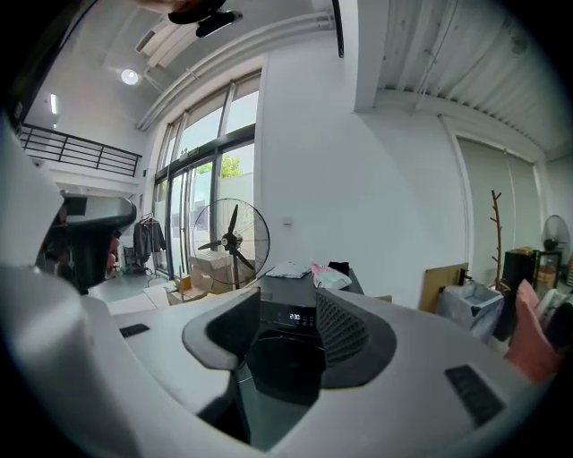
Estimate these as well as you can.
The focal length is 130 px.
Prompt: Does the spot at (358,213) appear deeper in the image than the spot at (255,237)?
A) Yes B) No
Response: B

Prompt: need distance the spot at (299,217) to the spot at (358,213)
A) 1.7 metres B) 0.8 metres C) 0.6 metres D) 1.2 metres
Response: C

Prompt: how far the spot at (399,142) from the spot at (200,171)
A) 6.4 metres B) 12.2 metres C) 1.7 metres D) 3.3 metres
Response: D

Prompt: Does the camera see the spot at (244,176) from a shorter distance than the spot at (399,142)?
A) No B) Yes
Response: A

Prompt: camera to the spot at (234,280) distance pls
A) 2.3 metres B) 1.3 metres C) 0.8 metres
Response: B

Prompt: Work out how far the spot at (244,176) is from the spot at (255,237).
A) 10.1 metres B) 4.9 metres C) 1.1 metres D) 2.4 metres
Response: C

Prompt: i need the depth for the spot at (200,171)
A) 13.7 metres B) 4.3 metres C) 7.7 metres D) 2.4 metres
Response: D

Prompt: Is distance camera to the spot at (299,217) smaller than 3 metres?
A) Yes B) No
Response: A

